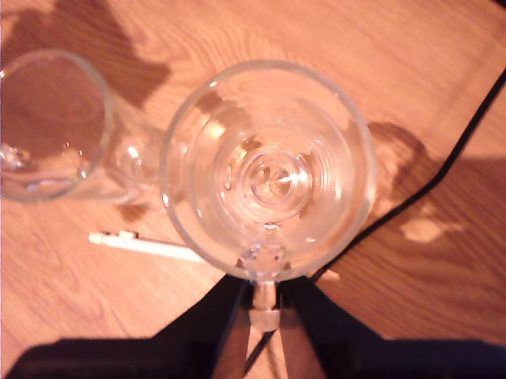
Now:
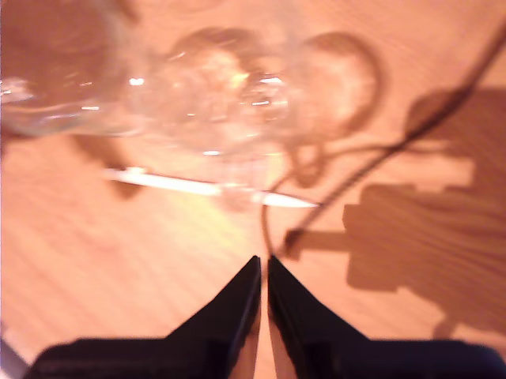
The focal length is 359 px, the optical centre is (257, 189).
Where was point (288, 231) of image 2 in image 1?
hidden
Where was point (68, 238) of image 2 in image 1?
[51, 305]
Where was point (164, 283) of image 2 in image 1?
hidden
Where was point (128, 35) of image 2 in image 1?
[125, 107]
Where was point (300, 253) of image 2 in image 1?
hidden
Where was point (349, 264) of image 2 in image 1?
hidden
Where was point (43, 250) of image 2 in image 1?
[25, 318]
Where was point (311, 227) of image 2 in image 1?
hidden
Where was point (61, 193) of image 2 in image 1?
[48, 258]
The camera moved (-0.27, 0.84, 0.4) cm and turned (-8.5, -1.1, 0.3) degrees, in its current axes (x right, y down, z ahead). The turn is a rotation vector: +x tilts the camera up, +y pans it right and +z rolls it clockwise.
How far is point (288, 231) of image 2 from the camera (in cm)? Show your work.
In image 1: hidden, so can't triangulate
Estimated depth ≈ 23.6 cm
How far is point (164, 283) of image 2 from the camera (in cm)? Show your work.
In image 1: hidden, so can't triangulate
Estimated depth ≈ 25.4 cm
